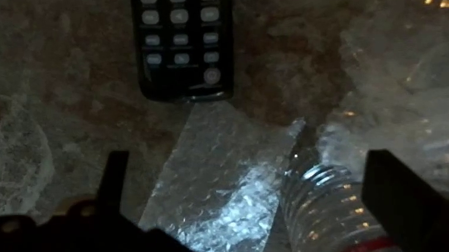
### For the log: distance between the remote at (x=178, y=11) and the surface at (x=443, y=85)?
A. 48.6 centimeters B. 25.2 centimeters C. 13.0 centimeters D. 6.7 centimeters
C

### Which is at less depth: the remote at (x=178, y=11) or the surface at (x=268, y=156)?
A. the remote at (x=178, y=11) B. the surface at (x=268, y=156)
A

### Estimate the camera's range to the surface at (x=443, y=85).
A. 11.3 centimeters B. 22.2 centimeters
B

